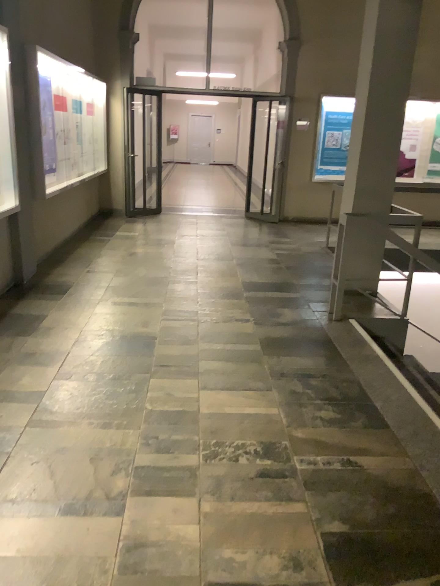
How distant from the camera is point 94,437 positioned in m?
2.44

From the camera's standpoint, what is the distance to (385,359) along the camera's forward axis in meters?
3.69

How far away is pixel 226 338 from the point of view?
3.71 metres

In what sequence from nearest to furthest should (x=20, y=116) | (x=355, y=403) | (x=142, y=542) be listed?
1. (x=142, y=542)
2. (x=355, y=403)
3. (x=20, y=116)

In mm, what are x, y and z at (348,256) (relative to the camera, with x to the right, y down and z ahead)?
(1250, -292, 4699)

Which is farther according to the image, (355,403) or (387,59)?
(387,59)

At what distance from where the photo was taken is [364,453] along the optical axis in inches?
95.4

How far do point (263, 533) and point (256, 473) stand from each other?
0.35 m

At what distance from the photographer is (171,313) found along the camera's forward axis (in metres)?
4.16

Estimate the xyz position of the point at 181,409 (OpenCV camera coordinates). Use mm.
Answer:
(-213, 691, 2723)

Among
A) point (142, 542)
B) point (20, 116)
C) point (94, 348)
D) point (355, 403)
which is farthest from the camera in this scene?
point (20, 116)

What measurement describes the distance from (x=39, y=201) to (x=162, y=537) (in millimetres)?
3913

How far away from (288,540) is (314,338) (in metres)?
2.07

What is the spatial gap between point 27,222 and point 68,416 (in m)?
2.57

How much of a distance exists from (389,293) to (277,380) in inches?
86.2

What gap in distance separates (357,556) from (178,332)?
7.33 feet

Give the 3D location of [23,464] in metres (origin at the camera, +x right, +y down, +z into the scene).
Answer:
(-0.89, 0.81, 2.21)

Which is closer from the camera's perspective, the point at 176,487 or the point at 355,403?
the point at 176,487

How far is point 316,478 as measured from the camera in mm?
2225

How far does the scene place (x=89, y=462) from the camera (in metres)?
2.25

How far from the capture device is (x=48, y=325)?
3.80 meters

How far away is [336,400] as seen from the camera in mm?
2918

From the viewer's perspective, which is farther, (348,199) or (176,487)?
(348,199)
